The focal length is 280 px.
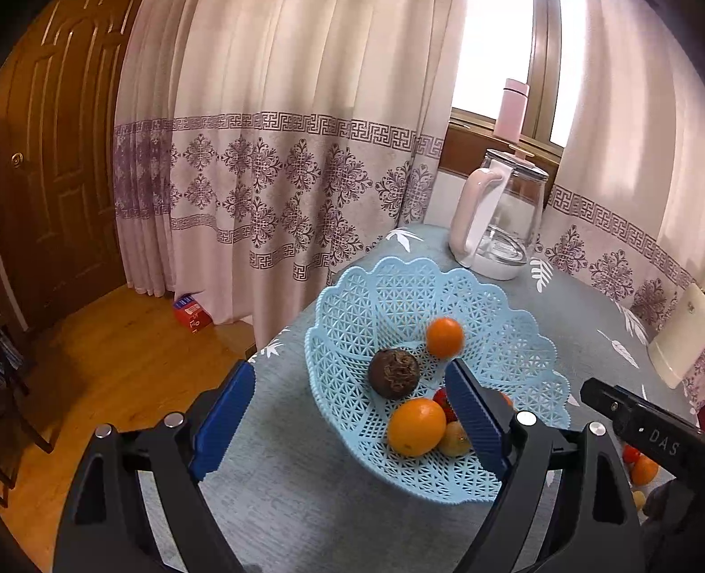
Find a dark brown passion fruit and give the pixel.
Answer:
(393,373)

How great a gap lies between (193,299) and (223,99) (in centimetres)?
91.0

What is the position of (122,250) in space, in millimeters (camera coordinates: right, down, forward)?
(-1196, -192, 1064)

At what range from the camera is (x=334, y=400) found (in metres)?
0.161

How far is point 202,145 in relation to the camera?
827 mm

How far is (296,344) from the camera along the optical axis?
23.0cm

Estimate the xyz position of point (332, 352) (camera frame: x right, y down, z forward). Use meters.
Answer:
(-0.014, 0.047, 0.192)

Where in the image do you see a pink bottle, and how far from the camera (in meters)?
(511,110), 0.458 meters

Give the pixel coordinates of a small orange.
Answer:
[445,338]

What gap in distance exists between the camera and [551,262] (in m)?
0.501

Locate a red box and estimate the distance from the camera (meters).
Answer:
(192, 313), 1.105 meters

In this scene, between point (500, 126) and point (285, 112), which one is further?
point (285, 112)

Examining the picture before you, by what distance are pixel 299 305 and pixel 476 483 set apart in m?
0.748

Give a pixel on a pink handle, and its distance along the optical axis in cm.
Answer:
(466,217), 34.0 cm

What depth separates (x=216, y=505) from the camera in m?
0.108

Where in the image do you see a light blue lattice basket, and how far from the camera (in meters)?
[382,287], 0.249 meters

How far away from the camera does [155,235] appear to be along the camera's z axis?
1.063 meters

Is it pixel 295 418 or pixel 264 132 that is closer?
pixel 295 418

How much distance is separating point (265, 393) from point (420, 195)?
0.562 meters

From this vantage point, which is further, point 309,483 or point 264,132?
point 264,132

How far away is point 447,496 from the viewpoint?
0.110 meters

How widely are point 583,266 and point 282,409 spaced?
69.0 cm

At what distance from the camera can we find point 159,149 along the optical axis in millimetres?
874
